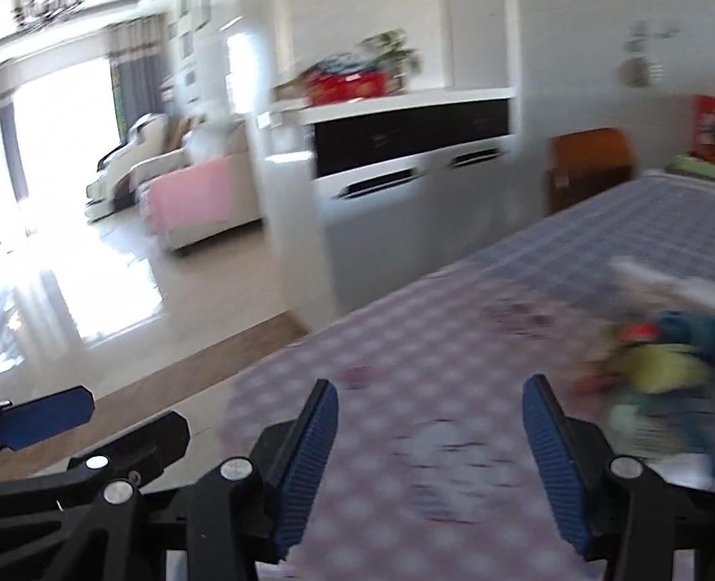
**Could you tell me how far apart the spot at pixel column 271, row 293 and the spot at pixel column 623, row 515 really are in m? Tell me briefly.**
approx 2.10 m

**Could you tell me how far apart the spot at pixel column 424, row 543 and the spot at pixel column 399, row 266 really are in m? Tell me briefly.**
approx 1.21 m

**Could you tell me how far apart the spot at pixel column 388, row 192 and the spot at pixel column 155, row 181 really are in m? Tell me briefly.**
approx 1.83 m

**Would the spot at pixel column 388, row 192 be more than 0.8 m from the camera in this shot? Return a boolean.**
True

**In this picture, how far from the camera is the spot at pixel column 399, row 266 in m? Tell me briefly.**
Its depth is about 1.38 m.

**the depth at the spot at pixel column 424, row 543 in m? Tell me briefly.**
Close to 0.19 m.

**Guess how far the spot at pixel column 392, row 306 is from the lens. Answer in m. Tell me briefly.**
Somewhere near 0.41 m.

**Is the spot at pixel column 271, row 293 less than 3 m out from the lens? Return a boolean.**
True

